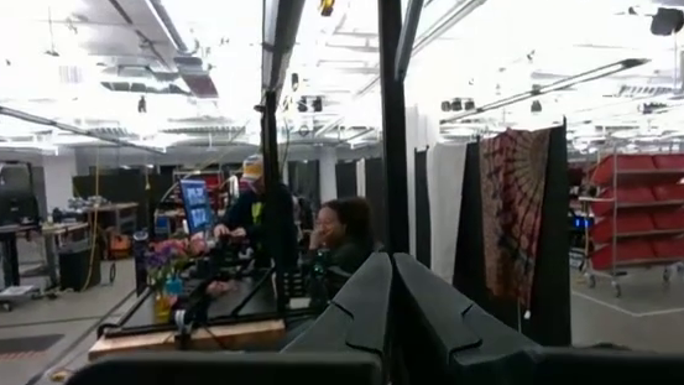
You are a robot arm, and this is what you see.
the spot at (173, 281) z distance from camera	213.1 cm
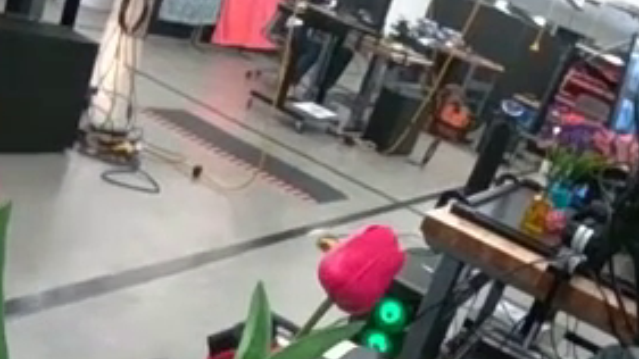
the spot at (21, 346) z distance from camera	228.6 cm
